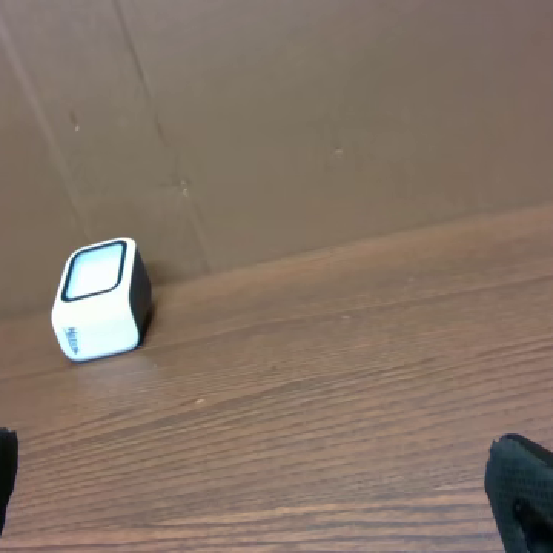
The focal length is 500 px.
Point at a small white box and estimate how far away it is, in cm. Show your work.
Pixel: (100, 307)
Opposite edges: (52, 310), (149, 288)
Size in the image = √((149 - 52)² + (310 - 288)²) = 99 px
Physical size ≈ 11.1 cm
Distance from the camera = focal length × physical size / size in the image = 500 × 11.1 / 99 = 56.1 cm
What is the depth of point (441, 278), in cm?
49.6
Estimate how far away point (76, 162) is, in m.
0.624
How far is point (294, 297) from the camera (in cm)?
54.8
